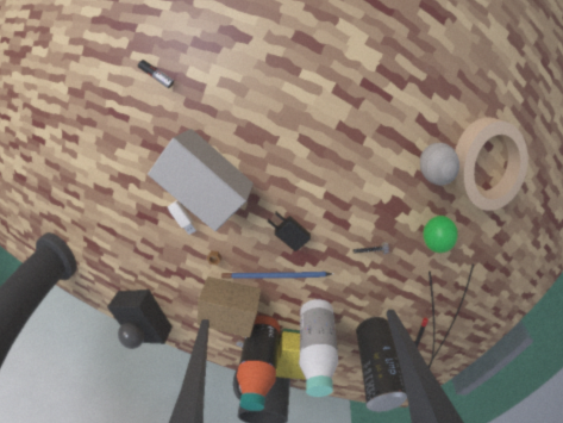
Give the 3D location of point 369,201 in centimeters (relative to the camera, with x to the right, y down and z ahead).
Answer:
(9.7, -1.1, 28.7)

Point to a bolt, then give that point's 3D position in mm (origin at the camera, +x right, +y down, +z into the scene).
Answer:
[373,249], at (108, 43, 303)

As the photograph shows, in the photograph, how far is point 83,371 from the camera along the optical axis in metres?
0.454

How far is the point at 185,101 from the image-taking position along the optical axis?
0.246 m

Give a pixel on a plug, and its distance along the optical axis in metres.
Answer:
(291, 232), 0.290 metres

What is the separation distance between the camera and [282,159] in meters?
0.271

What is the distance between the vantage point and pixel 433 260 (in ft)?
1.040

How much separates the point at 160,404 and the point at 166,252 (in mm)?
476

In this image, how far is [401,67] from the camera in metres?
0.222

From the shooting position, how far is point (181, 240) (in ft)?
1.050

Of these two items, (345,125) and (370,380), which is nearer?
(345,125)

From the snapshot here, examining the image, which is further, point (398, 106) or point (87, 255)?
point (87, 255)

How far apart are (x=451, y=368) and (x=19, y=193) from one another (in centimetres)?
91.1

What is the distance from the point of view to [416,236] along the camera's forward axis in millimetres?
303

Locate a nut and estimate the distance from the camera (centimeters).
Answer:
[212, 260], 32.7 centimeters

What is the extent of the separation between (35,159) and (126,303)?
10.35 inches

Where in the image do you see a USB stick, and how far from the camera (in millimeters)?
(182, 217), 294 millimeters

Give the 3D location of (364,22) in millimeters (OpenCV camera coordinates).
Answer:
(82, -179, 205)

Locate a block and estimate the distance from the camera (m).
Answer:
(201, 179), 0.231 m

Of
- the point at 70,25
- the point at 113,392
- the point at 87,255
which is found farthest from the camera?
the point at 113,392

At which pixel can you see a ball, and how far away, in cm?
(439,163), 22.3 cm

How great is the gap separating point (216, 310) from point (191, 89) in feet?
0.829

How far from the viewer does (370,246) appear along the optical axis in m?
0.311
